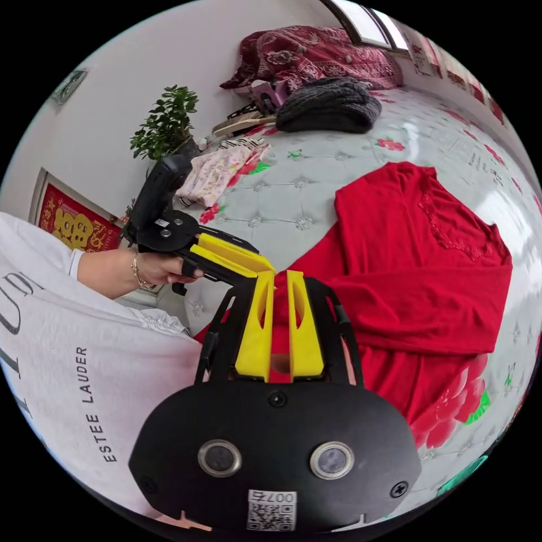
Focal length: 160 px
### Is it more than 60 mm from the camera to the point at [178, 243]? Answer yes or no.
yes

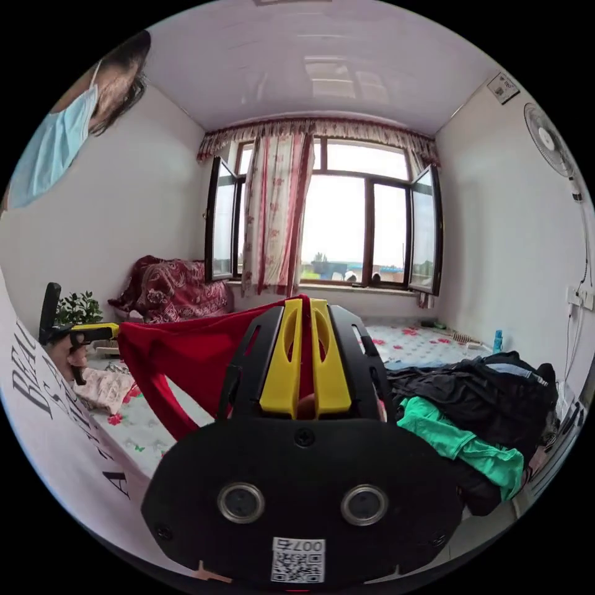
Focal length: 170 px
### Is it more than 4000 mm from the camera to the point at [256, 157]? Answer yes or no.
no

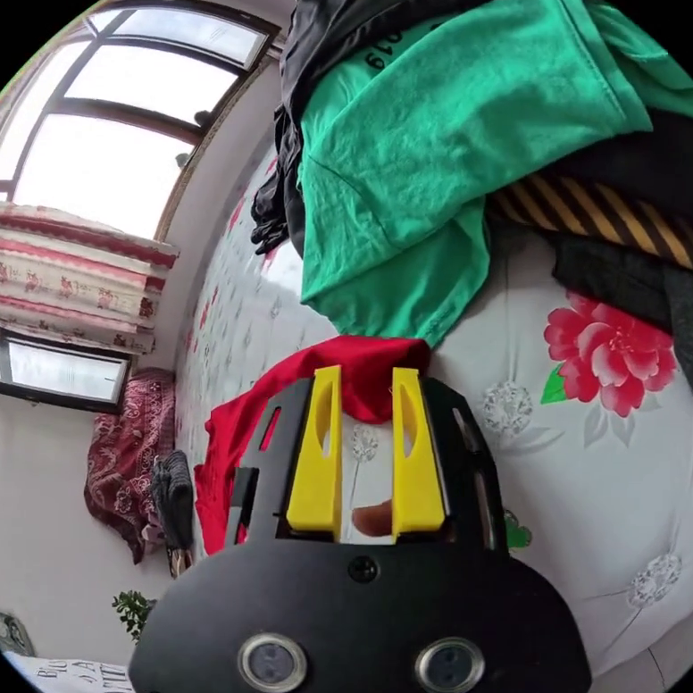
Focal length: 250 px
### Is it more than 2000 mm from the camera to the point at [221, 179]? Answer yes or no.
no

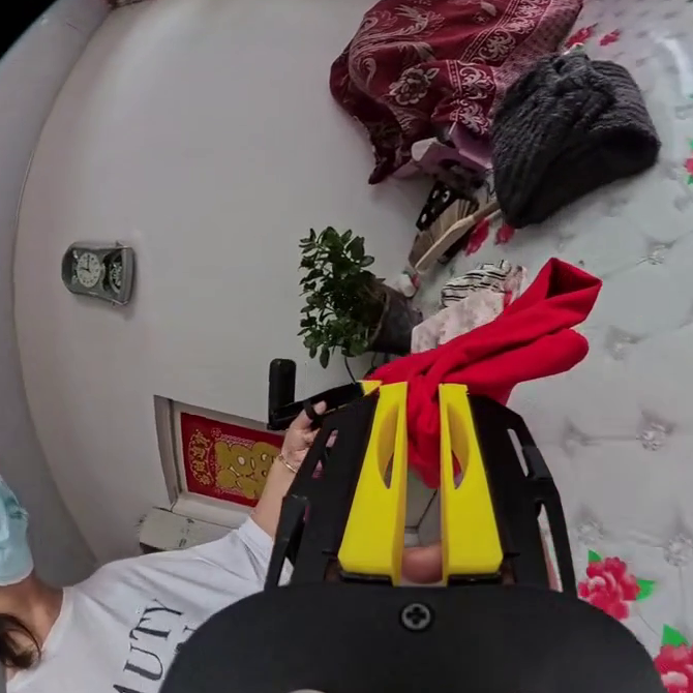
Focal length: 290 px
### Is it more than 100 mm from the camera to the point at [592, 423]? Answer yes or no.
yes

